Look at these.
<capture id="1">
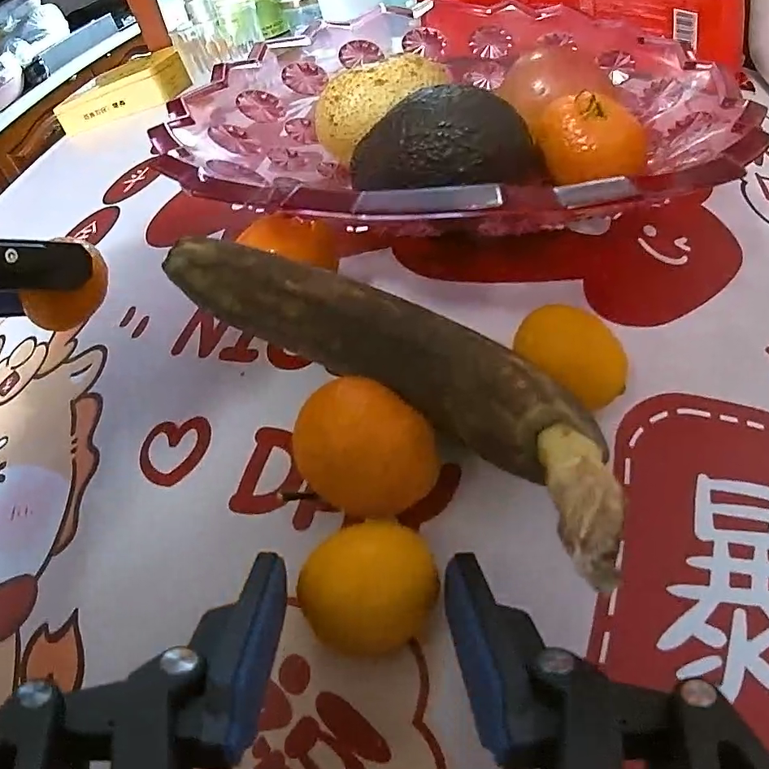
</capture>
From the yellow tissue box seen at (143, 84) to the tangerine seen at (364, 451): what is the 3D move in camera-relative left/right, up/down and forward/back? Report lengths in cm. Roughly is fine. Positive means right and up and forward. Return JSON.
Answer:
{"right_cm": 24, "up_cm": -38, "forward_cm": -27}
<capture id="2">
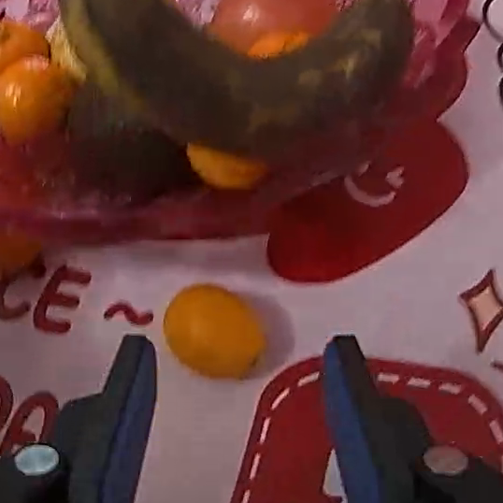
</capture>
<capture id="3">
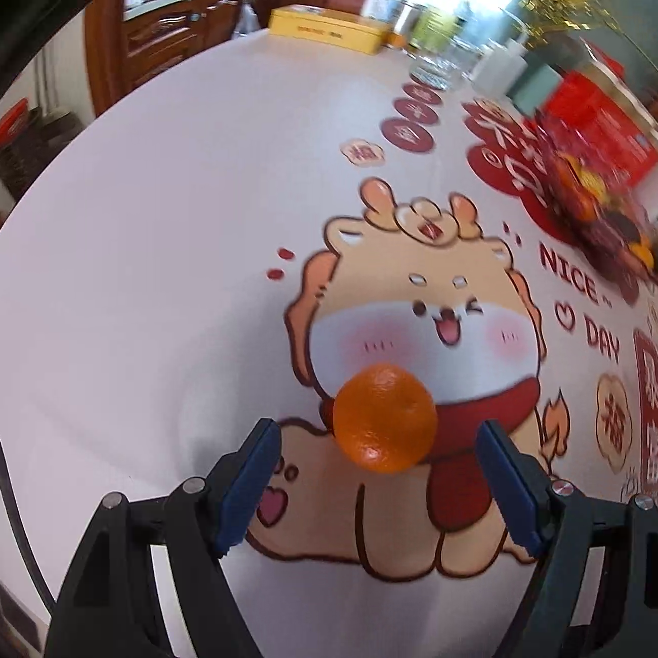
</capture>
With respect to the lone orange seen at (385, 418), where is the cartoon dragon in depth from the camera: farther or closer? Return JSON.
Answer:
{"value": "farther"}
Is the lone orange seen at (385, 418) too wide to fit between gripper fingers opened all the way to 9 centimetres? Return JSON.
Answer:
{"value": false}
